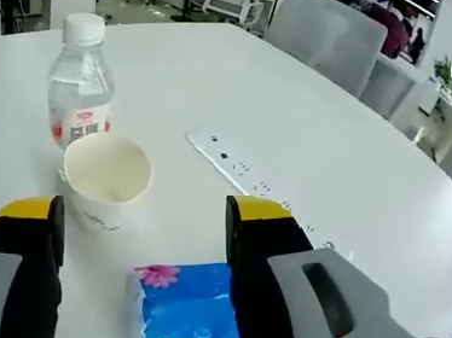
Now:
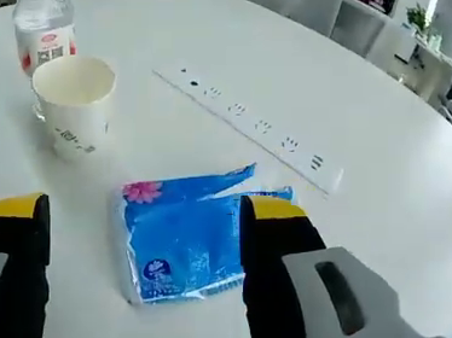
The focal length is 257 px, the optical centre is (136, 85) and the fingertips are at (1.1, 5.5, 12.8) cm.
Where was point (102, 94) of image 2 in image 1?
[135, 193]
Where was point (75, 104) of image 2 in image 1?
[106, 201]
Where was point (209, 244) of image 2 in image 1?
[213, 329]
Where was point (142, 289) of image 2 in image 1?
out of view
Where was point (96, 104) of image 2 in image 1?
[127, 202]
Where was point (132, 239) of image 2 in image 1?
[146, 328]
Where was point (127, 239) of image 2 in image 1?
[141, 328]
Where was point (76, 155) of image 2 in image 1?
[100, 230]
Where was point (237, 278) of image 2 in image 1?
out of view
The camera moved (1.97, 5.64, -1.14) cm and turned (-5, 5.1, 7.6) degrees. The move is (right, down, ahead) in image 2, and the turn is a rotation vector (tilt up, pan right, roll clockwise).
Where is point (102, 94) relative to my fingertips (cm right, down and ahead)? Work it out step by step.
Match in image 1: (135, 193)
Lens distortion: small
With the camera's turn undone = (135, 193) rotated by (5, -5.1, -7.6) degrees = (125, 168)
Shift in y = 168 - 94 = 74 px
Pixels from centre = 168 - 85 = 83 px
Depth = (focal length * move down - pixels from centre * move ahead) / shift = (257 * 5.64 - 83 * (-1.14)) / 74 = (1449.48 - (-94.62)) / 74 = 1544.1 / 74 = 20.9 cm
Right of the camera = (x - centre x) * depth / focal length = (102 - 136) * 20.9 / 257 = -2.8 cm
Down from the camera = (y - centre y) * depth / focal length = (94 - 85) * 20.9 / 257 = 0.7 cm
Offset = (right, down, depth) - fingertips = (-2.8, 0.7, 20.9) - (1.1, 5.5, 12.8) = (-3.9, -4.8, 8.1) cm
Would closing now pinch that exact spot? no
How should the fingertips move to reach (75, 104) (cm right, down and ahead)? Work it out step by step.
Match in image 1: (106, 201)
Lens distortion: too large to triangulate
Depth: about 18.9 cm
Right of the camera: about -4.6 cm
Down from the camera: about 1.5 cm
Offset = (right, down, depth) - fingertips = (-4.6, 1.5, 18.9) - (1.1, 5.5, 12.8) = (-5.7, -4.0, 6.1) cm
Would closing now pinch that exact spot? no
